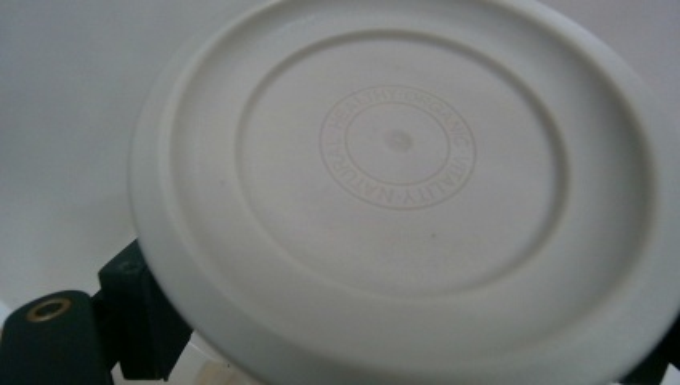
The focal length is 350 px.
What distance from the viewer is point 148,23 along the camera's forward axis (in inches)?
4.27

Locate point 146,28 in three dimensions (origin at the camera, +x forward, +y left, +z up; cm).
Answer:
(10.8, 6.0, 5.1)

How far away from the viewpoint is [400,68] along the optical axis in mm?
92

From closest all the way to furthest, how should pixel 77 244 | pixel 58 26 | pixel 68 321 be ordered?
1. pixel 68 321
2. pixel 58 26
3. pixel 77 244

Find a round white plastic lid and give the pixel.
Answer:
[401,185]

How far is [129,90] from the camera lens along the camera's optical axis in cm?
11.1

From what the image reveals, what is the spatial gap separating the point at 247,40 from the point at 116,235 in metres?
0.087

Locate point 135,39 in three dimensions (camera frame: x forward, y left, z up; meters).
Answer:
(0.107, 0.063, 0.047)

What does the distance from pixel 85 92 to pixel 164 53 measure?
2.8 cm

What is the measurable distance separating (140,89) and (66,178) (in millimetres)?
36

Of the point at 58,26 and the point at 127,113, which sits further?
the point at 127,113

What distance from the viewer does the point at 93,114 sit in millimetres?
104

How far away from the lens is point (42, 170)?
95 millimetres

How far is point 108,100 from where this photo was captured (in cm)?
10.6

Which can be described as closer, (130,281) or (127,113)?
(130,281)

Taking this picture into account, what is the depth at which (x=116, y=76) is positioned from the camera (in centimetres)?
10.5

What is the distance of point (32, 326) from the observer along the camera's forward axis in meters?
0.055
